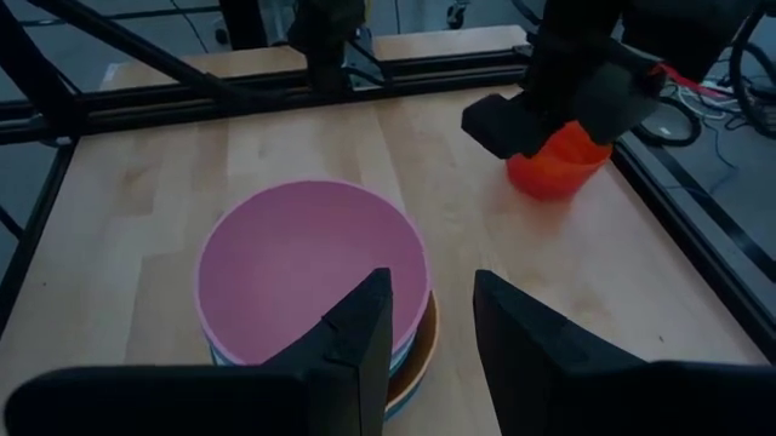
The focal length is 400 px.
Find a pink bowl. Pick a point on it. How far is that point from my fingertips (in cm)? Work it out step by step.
Where the fingertips would meet: at (430, 287), depth ≈ 10.9 cm
Pink bowl: at (295, 247), depth ≈ 31.2 cm
Forward = object depth − fingertip depth = 31.2 − 10.9 = 20.3 cm
Right of the fingertips ≈ -8.7 cm
Down from the fingertips ≈ 0.3 cm
Total distance = √(forward² + right² + down²) = √(20.3² + (-8.7)² + 0.3²) = 22.1 cm
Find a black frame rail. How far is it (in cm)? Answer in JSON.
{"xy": [63, 114], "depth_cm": 52.6}
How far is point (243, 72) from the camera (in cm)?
65.1
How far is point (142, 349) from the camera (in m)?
0.375
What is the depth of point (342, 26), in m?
0.507
